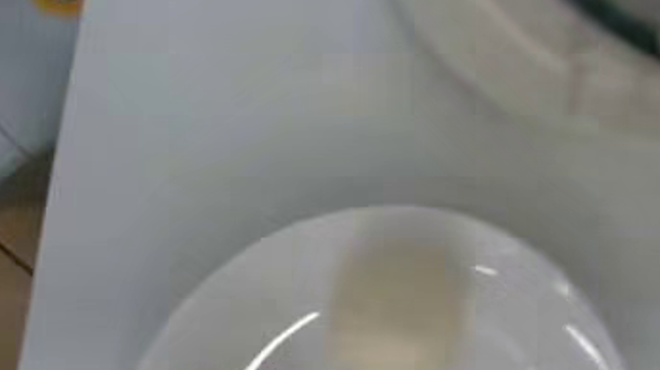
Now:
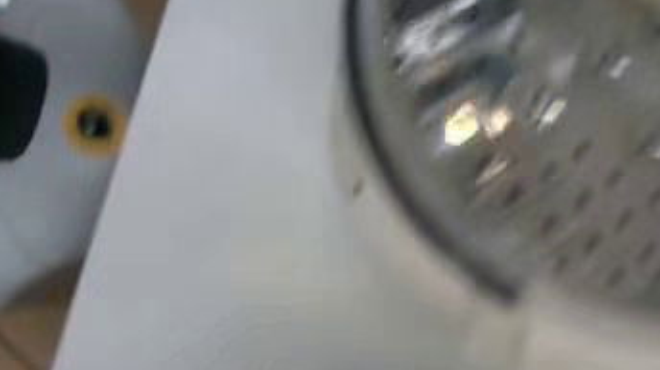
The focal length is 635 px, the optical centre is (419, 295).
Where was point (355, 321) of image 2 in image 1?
[400, 134]
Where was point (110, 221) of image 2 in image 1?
[88, 14]
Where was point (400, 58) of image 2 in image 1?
out of view
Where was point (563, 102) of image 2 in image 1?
out of view
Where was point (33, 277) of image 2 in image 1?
[13, 161]
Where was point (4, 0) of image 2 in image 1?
out of view
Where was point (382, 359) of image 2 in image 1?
[435, 180]
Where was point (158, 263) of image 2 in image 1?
[154, 67]
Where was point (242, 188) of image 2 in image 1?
out of view
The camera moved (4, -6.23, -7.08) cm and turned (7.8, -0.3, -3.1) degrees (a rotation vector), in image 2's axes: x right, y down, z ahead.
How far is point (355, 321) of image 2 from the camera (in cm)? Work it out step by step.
In image 1: (400, 134)
Lens distortion: small
Corrected for the turn = (400, 134) rotated by (-7.8, 0.3, 3.1) degrees = (410, 223)
Parallax in y = 223 − 321 = -98 px
Pixels from centre = 223 − 295 = -72 px
Depth = (focal length × move down − pixels from centre × move ahead) / parallax = (635 × (-6.23) − (-72) × (-7.08)) / (-98) = (-3956.05 − 509.76) / (-98) = -4465.81 / (-98) = 45.6 cm
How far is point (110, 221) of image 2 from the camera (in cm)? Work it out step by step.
In image 1: (88, 14)
Lens distortion: small
Corrected for the turn = (88, 14) rotated by (-7.8, 0.3, 3.1) degrees = (121, 96)
Parallax in y = 96 − 221 = -125 px
Pixels from centre = 96 − 295 = -199 px
Depth = (focal length × move down − pixels from centre × move ahead) / parallax = (635 × (-6.23) − (-199) × (-7.08)) / (-125) = (-3956.05 − 1408.92) / (-125) = -5364.97 / (-125) = 42.9 cm
